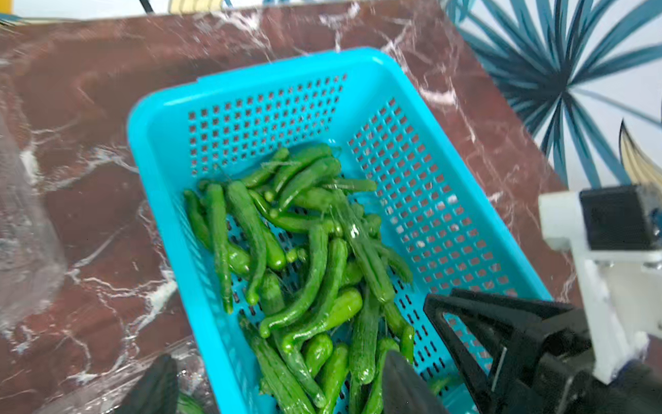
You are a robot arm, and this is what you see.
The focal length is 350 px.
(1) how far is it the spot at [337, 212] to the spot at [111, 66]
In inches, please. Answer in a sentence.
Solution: The distance of the spot at [337, 212] from the spot at [111, 66] is about 11.3 inches.
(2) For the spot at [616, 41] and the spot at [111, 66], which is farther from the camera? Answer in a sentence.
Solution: Checking the spot at [616, 41] against the spot at [111, 66], the farther from the camera turns out to be the spot at [616, 41].
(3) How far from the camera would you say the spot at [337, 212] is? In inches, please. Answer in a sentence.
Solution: The spot at [337, 212] lies at roughly 13.9 inches from the camera.
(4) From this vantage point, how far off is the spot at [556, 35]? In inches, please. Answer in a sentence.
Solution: The distance from the camera to the spot at [556, 35] is 22.5 inches.
